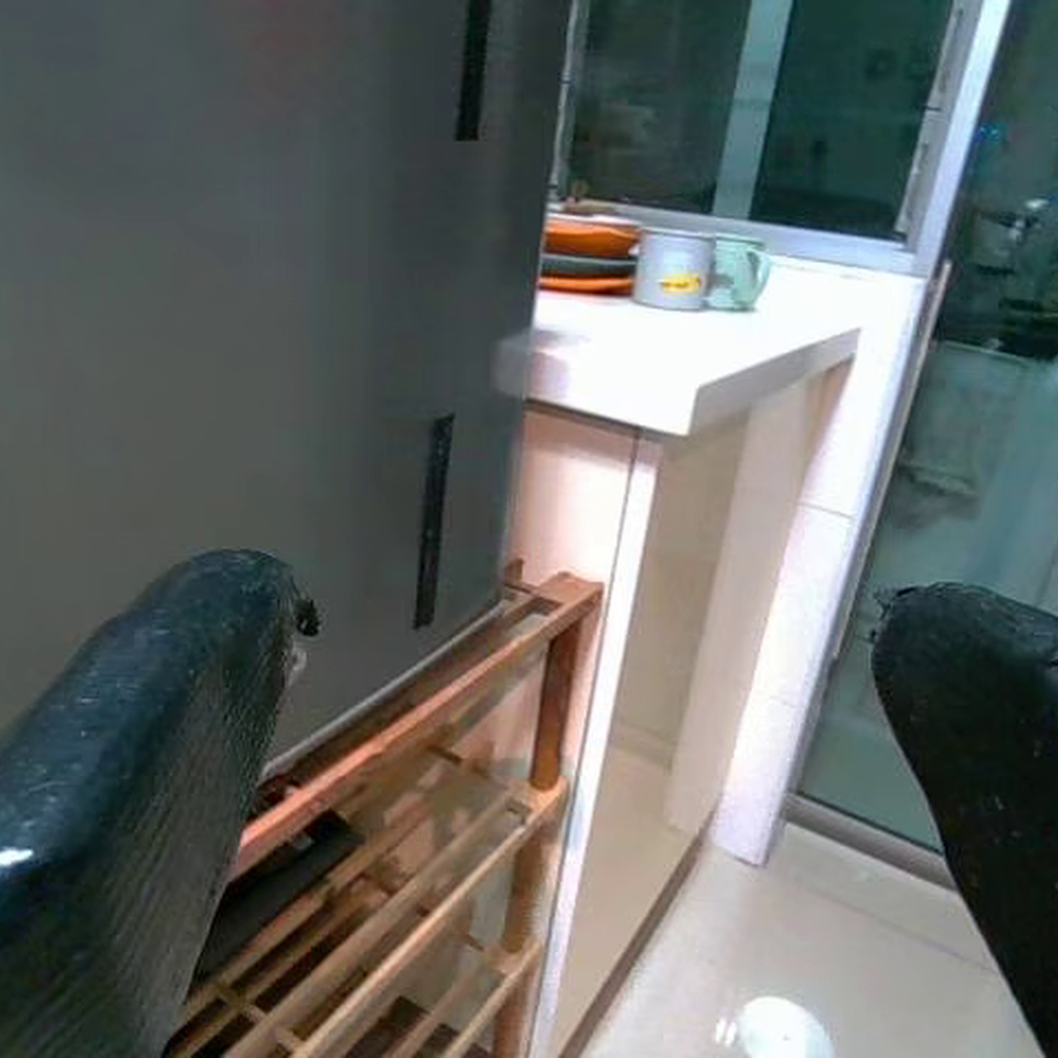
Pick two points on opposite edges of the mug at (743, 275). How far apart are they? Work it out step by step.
True span ≈ 6.2 cm
Endpoints: (713, 271), (768, 279)
Span in pixels = √((768 − 713)² + (279 − 271)²) = 56 px
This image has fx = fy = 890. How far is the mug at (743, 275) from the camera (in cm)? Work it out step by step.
Depth = focal length × true span ÷ span in pixels = 890 × 6.2 ÷ 56 = 98.5 cm
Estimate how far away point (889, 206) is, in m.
1.02
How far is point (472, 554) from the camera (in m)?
0.51
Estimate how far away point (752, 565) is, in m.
0.96
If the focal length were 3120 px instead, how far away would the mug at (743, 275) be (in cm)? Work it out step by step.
Depth = focal length × true span ÷ span in pixels = 3120 × 6.2 ÷ 56 = 345.4 cm
